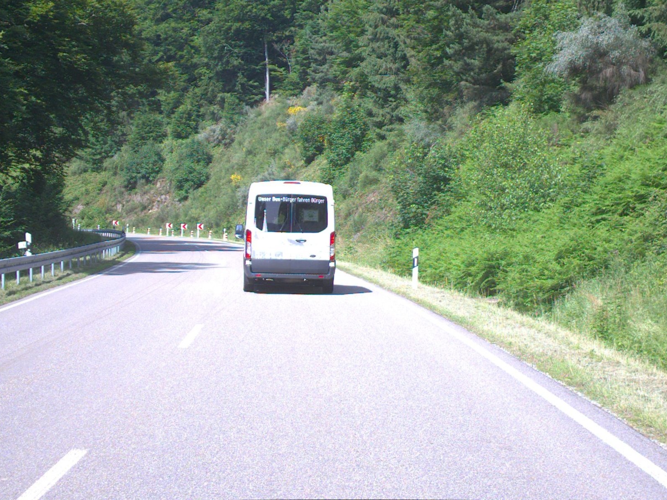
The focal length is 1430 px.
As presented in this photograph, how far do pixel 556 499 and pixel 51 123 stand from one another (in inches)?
2705

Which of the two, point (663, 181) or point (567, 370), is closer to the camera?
point (567, 370)

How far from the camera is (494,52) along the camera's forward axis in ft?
239

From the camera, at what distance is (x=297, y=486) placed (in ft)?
27.6

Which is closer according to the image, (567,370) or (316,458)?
(316,458)

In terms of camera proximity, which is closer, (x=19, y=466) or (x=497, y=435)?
(x=19, y=466)

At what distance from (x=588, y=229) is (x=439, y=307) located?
4185mm

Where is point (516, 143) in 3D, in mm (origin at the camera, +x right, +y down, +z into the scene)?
(5274, -3059, 41060)

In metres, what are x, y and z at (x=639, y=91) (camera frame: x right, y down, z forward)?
(9.10, -4.67, 42.33)

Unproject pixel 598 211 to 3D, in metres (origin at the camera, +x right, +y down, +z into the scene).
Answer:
(5.98, -0.88, 32.25)

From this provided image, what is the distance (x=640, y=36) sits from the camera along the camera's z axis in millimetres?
45804

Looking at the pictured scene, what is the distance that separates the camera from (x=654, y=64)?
150 ft

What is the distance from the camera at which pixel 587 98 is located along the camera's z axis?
156 ft

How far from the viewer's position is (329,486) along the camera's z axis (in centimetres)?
839

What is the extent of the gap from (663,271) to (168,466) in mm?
16551

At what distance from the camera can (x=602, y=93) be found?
46.4 metres

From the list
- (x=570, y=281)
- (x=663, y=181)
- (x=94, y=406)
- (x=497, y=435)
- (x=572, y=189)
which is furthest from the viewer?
(x=572, y=189)

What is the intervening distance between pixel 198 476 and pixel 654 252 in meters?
18.5

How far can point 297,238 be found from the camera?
30222mm

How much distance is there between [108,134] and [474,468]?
70285 millimetres

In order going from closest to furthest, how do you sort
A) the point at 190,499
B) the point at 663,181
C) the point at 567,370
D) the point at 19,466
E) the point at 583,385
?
the point at 190,499 → the point at 19,466 → the point at 583,385 → the point at 567,370 → the point at 663,181

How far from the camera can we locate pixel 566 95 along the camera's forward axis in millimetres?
56617

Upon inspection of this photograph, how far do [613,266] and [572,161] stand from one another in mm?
13699
